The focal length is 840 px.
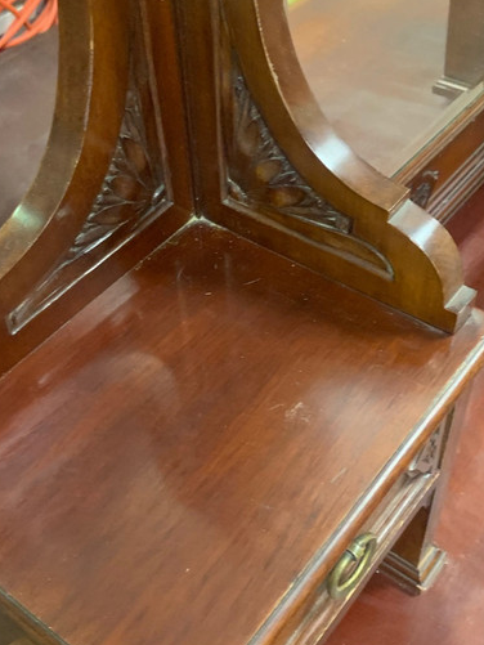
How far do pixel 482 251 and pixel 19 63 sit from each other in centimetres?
93

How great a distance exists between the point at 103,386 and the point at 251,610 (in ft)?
0.60

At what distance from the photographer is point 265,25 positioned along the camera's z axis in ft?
1.72

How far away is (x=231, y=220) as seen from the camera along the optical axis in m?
0.63

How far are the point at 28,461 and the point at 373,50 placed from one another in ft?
1.87

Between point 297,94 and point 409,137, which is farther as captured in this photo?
point 409,137

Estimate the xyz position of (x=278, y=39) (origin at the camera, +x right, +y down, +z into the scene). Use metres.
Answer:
(0.02, -0.18, 0.54)

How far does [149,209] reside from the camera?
0.61 meters

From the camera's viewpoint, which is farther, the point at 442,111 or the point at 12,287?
the point at 442,111

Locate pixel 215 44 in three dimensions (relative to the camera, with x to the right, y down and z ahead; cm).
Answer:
(-2, -18, 55)

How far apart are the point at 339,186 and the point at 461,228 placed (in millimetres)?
458

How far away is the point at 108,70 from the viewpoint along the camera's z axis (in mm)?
515

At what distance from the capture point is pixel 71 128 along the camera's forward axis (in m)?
0.52

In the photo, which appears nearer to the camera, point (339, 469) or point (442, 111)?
point (339, 469)

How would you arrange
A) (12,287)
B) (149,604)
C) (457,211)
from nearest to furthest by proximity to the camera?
(149,604)
(12,287)
(457,211)

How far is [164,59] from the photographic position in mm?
552

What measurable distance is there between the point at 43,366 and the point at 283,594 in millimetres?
224

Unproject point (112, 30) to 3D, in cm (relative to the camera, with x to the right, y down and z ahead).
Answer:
(-8, -17, 50)

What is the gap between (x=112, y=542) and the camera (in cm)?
45

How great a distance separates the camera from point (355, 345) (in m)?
0.55

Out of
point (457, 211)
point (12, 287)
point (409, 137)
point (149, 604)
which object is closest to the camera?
point (149, 604)

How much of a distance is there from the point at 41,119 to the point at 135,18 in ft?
2.91

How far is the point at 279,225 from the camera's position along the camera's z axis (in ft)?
1.98
